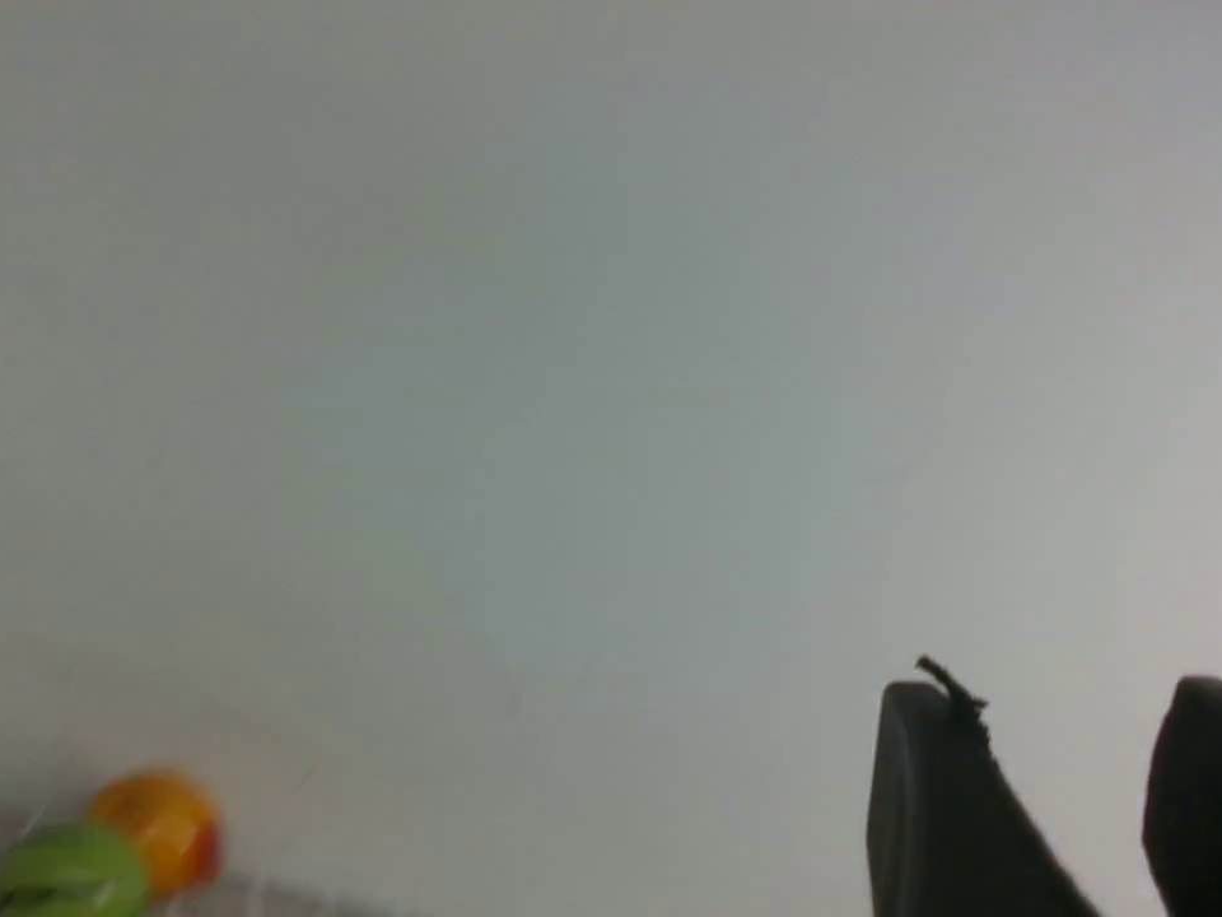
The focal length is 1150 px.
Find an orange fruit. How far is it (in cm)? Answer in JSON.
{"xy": [155, 828], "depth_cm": 52.2}
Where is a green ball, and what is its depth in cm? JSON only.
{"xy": [66, 873], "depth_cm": 48.7}
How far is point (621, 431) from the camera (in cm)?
50.9
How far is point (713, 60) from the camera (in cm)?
46.1
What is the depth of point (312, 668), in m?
0.537
